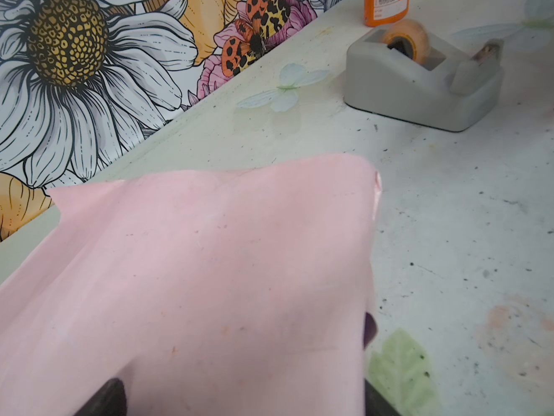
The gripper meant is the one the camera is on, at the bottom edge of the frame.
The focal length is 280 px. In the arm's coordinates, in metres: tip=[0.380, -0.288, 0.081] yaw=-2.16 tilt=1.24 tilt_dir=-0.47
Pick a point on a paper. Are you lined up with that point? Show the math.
Paper: pixel (215, 275)
Where the gripper would land if it went straight down: (235, 398)
Gap right in the picture ~ -0.004 m
Gap up in the picture ~ 0.038 m
Picture right, in the arm's axes = (cos(yaw), sin(yaw)) = (cos(-2.16), sin(-2.16)) = (-0.556, -0.831)
Picture up, in the arm's axes = (-sin(yaw), cos(yaw)) = (0.831, -0.556)
Move = gap right * picture right + gap up * picture up = -0.004 * (-0.556, -0.831) + 0.038 * (0.831, -0.556) = (0.034, -0.018) m
Target = tip + move = (0.380, -0.288) + (0.034, -0.018) = (0.414, -0.306) m
Length of the move = sqrt(0.034**2 + (-0.018)**2) = 0.038 m
Lined up (within 0.02 m)? 0.038 >= 0.02, so no
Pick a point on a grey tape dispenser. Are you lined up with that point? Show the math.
Grey tape dispenser: pixel (425, 83)
Where the gripper would land if it went straight down: (235, 398)
Gap right in the picture ~ 0.149 m
Gap up in the picture ~ 0.204 m
Picture right, in the arm's axes = (cos(yaw), sin(yaw)) = (cos(-2.16), sin(-2.16)) = (-0.556, -0.831)
Picture up, in the arm's axes = (-sin(yaw), cos(yaw)) = (0.831, -0.556)
Move = gap right * picture right + gap up * picture up = 0.149 * (-0.556, -0.831) + 0.204 * (0.831, -0.556) = (0.087, -0.237) m
Target = tip + move = (0.380, -0.288) + (0.087, -0.237) = (0.467, -0.525) m
Length of the move = sqrt(0.087**2 + (-0.237)**2) = 0.252 m
Lined up (within 0.02 m)? 0.252 >= 0.02, so no
